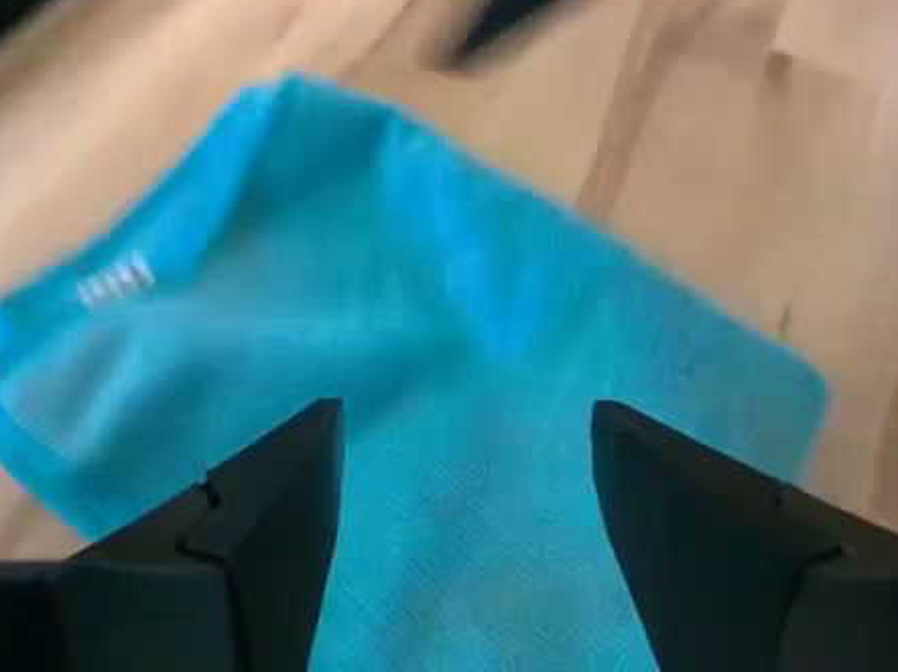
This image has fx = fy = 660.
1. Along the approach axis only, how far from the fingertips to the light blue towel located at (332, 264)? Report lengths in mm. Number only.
104
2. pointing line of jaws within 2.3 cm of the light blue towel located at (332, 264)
no
